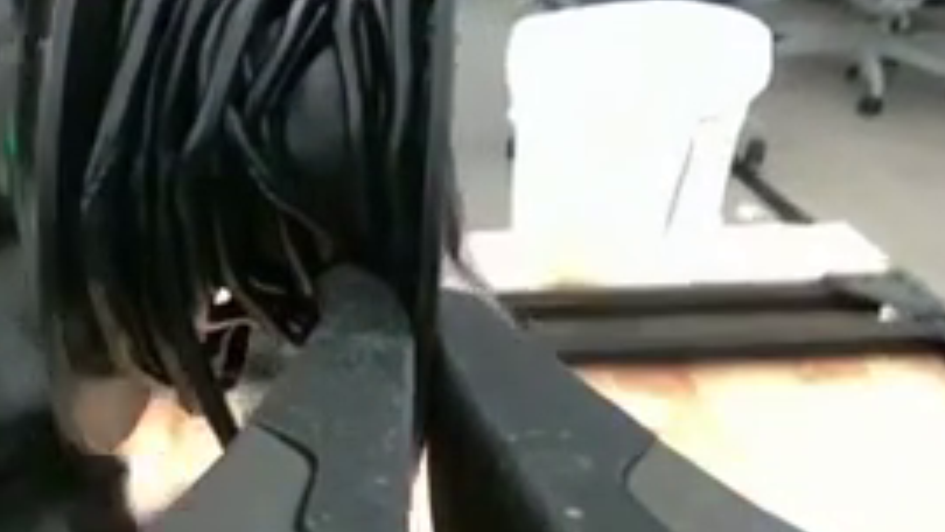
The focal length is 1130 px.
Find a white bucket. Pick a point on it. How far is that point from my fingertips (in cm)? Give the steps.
Where the fingertips would meet: pixel (420, 330), depth: about 10.9 cm
White bucket: pixel (635, 75), depth: about 174.9 cm
Forward = object depth - fingertip depth = 174.9 - 10.9 = 164.0 cm
Right of the fingertips: about 49.2 cm
Down from the fingertips: about -11.6 cm
Straight-line distance = sqrt(forward^2 + right^2 + down^2) = sqrt(164.0^2 + 49.2^2 + (-11.6)^2) = 171.6 cm
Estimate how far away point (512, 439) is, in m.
0.074
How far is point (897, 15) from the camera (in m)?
3.597
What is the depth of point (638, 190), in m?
1.832
